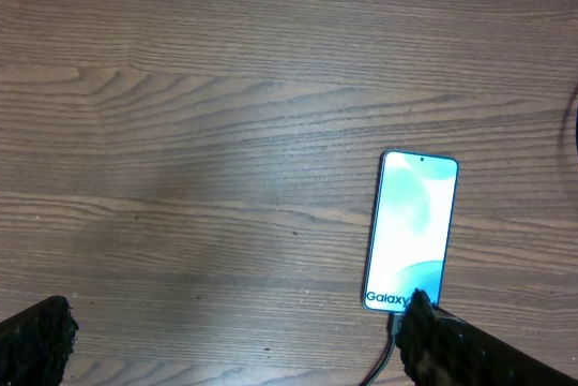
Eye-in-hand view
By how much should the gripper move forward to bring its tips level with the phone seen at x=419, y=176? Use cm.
24
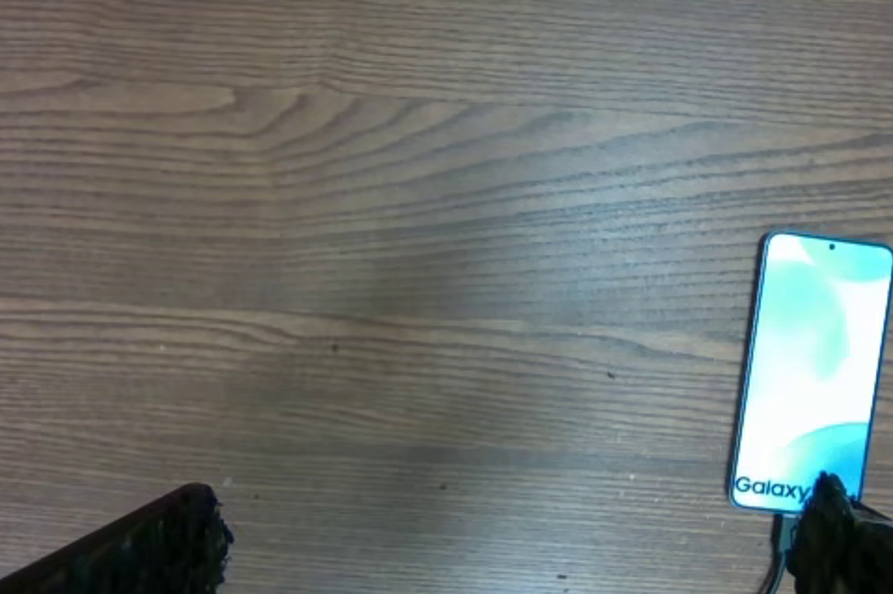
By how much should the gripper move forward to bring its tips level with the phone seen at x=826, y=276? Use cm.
24
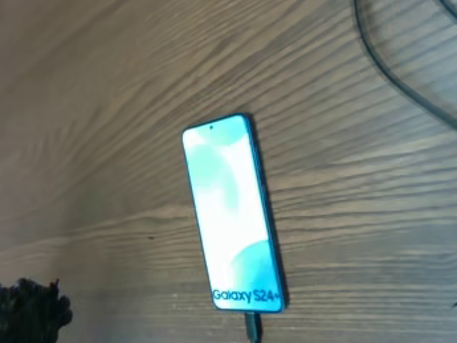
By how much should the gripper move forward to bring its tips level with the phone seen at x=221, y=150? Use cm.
25
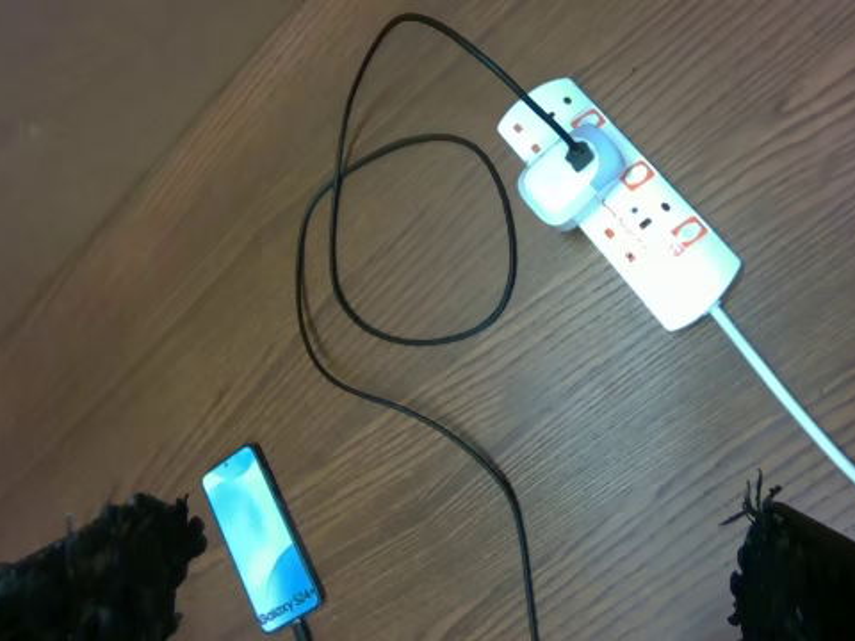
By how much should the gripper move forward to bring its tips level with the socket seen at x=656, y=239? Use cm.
31
